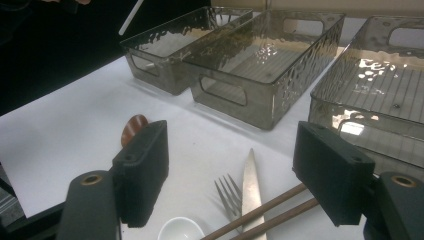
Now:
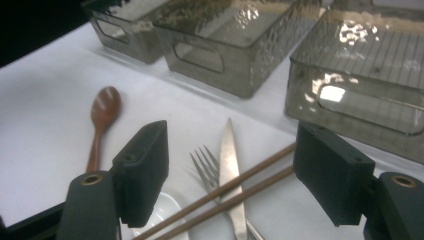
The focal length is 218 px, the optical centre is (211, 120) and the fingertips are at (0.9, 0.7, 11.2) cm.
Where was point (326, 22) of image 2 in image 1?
[344, 60]
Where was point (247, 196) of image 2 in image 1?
[269, 227]
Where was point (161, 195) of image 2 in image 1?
[185, 220]
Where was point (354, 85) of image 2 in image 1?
[375, 122]
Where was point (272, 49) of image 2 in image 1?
[292, 85]
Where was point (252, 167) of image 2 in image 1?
[274, 198]
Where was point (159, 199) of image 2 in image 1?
[182, 223]
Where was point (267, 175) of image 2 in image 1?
[289, 206]
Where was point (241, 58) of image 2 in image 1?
[263, 93]
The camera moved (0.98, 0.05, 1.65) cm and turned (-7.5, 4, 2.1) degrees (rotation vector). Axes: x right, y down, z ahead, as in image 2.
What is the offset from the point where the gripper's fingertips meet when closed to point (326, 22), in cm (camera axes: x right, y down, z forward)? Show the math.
Same point in image 1: (344, 60)
Lens distortion: small
Corrected for the turn = (344, 60) rotated by (7.5, -4, -2.1) degrees = (327, 26)
Disparity in y = 26 − 22 = 4 px, too small to triangulate
Depth ≈ 27.5 cm
Right of the camera = (x − centre x) × depth / focal length = (326 − 211) × 27.5 / 218 = 14.5 cm
Down from the camera = (y − centre y) × depth / focal length = (22 − 120) × 27.5 / 218 = -12.4 cm
From the fingertips = (right, down, depth) − fingertips = (14.5, -12.4, 27.5) − (0.9, 0.7, 11.2) = (13.6, -13.1, 16.3) cm
Between the fingers? no
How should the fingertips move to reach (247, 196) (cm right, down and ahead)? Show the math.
Same point in image 1: (269, 227)
Lens distortion: small
Corrected for the turn = (269, 227) rotated by (7.5, -4, -2.1) degrees = (254, 190)
Disparity in x = 254 − 247 = 7 px, too small to triangulate
Depth ≈ 18.9 cm
Right of the camera = (x − centre x) × depth / focal length = (247 − 211) × 18.9 / 218 = 3.1 cm
Down from the camera = (y − centre y) × depth / focal length = (196 − 120) × 18.9 / 218 = 6.6 cm
From the fingertips = (right, down, depth) − fingertips = (3.1, 6.6, 18.9) − (0.9, 0.7, 11.2) = (2.2, 5.9, 7.7) cm
Between the fingers? no
